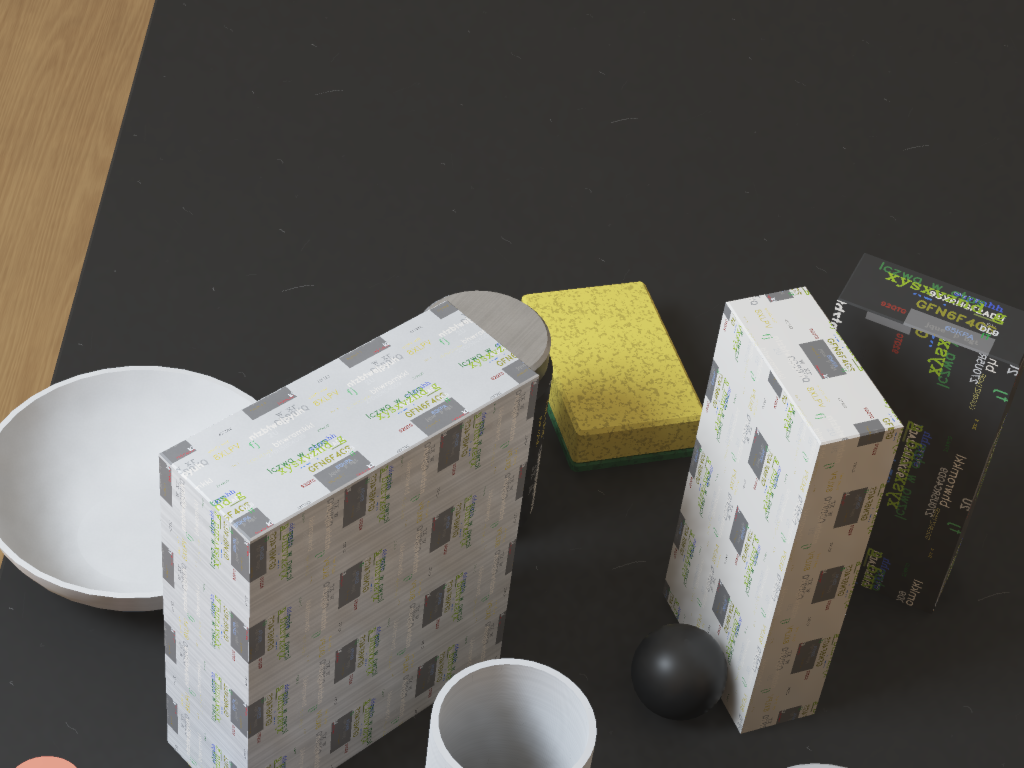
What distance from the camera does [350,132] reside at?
1313 millimetres

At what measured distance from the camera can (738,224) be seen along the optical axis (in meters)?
1.283

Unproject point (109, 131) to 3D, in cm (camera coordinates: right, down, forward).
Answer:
(-45.4, -28.5, 240.4)

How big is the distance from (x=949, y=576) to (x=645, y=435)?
6.77 inches

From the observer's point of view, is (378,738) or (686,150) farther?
(686,150)

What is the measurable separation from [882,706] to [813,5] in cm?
60.3

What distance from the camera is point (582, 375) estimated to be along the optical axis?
1.131 m

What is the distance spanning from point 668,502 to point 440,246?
0.753ft

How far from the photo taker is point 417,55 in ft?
4.520

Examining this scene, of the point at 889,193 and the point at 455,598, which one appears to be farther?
the point at 889,193

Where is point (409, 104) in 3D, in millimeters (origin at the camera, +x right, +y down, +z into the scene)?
(-64, -176, 1339)

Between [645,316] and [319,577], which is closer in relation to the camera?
[319,577]

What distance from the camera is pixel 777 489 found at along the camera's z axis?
3.009 ft

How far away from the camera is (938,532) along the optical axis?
40.76 inches

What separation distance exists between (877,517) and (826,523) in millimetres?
143

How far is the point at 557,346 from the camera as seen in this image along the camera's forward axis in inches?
45.09

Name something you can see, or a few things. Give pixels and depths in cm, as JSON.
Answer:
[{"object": "bowl", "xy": [99, 478], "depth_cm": 107.8}]

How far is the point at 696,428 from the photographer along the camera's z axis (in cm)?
112.1
